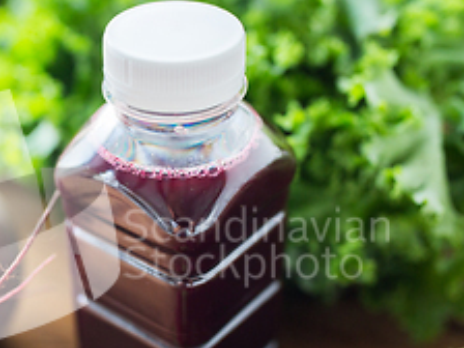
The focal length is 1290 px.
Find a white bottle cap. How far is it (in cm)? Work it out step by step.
Location: (175, 56)
Endpoints: (104, 61), (245, 52)
Size in pixels = √((245 − 104)² + (61 − 52)²) = 141 px
Physical size ≈ 3.6 cm
Distance from the camera = focal length × physical size / size in pixels = 1290 × 3.6 / 141 = 32.9 cm
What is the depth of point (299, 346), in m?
0.430
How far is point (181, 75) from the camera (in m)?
0.320
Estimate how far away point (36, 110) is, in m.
0.437
